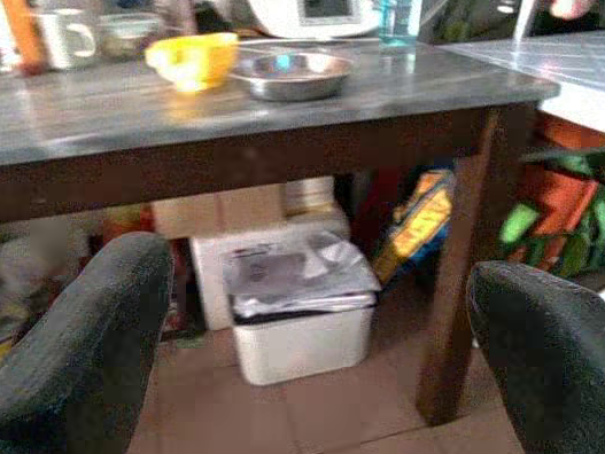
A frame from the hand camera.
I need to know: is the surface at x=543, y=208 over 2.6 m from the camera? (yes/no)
no

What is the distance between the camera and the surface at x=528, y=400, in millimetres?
80 mm

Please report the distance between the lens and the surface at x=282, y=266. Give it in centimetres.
105.9 cm

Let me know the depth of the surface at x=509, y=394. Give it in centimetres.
8.6 cm

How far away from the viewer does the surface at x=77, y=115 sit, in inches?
21.6 in

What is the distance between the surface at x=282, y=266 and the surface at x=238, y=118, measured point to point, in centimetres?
58.1 cm

